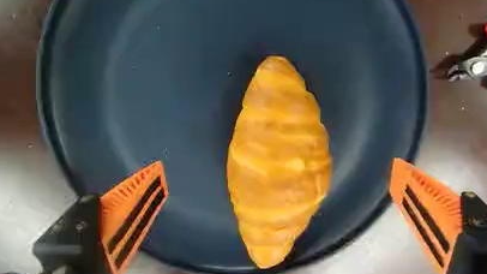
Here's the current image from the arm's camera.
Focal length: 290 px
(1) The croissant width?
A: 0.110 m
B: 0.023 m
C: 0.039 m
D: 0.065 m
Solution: D
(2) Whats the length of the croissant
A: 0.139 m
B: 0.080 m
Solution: A
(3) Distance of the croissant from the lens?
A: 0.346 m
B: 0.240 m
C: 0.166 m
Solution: C
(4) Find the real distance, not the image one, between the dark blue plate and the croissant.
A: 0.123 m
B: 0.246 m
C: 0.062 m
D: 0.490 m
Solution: A
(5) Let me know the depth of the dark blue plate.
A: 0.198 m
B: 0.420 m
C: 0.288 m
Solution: A
